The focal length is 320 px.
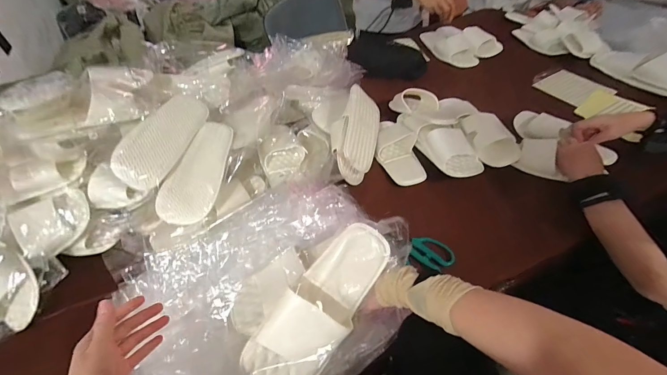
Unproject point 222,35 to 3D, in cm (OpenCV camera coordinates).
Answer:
(-67.6, -92.2, 193.6)

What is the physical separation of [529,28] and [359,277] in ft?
4.038

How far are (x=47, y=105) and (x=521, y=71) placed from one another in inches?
50.01

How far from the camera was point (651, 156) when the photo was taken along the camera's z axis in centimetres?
76.7

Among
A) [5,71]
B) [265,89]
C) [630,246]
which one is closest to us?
[630,246]

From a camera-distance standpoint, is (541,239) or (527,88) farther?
(527,88)

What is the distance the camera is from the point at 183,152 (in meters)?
0.633

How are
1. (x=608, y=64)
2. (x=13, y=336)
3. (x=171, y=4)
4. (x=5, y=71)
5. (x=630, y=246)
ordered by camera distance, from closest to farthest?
1. (x=13, y=336)
2. (x=630, y=246)
3. (x=608, y=64)
4. (x=5, y=71)
5. (x=171, y=4)

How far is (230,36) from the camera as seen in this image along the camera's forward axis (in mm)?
1939

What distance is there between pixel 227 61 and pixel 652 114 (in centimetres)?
100.1

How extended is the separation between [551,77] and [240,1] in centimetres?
186.6

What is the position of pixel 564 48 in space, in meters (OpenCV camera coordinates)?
(0.791, -0.476, 1.088)

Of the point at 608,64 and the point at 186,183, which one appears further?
the point at 608,64

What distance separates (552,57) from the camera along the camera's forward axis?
1.102 meters

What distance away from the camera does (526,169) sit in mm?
743

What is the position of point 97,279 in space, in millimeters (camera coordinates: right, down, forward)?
(-440, 173, 592)

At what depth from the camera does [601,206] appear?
0.621m

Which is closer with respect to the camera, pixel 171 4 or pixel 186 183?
pixel 186 183

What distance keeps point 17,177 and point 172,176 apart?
0.974 ft

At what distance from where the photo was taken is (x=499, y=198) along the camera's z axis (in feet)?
2.312

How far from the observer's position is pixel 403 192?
2.404ft

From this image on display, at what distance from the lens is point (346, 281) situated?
47.8cm

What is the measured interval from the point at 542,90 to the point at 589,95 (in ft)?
0.423
